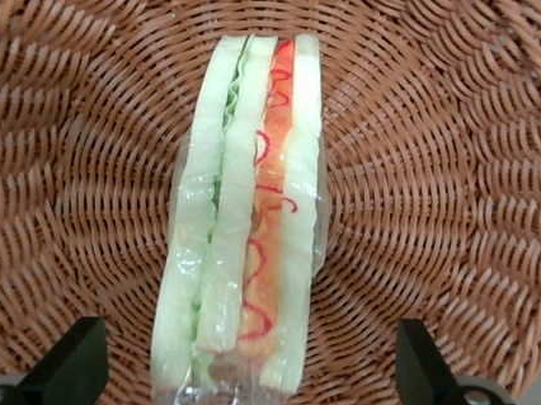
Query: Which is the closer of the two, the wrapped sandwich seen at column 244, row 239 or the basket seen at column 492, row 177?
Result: The wrapped sandwich
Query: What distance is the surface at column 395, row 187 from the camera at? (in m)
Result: 0.251 metres
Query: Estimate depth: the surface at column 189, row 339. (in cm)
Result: 15.3 centimetres
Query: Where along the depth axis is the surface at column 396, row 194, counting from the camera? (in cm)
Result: 25.1 centimetres
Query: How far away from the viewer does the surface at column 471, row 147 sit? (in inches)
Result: 9.8 inches
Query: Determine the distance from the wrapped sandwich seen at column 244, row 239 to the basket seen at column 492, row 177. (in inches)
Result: 5.7 inches
